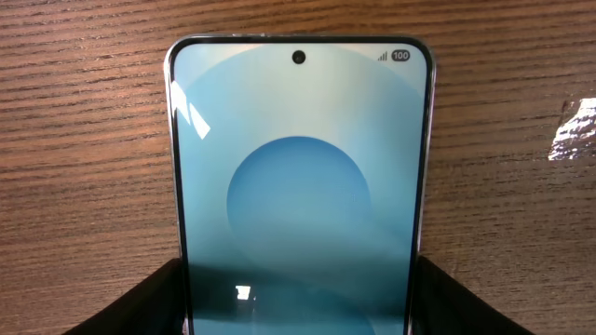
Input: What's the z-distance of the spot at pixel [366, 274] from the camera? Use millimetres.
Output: 90 millimetres or so.
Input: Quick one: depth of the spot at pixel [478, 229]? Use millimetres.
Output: About 96 millimetres from the camera.
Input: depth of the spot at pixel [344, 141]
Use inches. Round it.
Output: 3 inches from the camera.
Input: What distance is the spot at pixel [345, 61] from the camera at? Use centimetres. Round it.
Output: Around 8 centimetres.
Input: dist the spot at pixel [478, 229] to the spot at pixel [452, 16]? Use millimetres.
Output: Somewhere around 65 millimetres.
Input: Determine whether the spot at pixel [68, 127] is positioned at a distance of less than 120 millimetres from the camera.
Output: yes
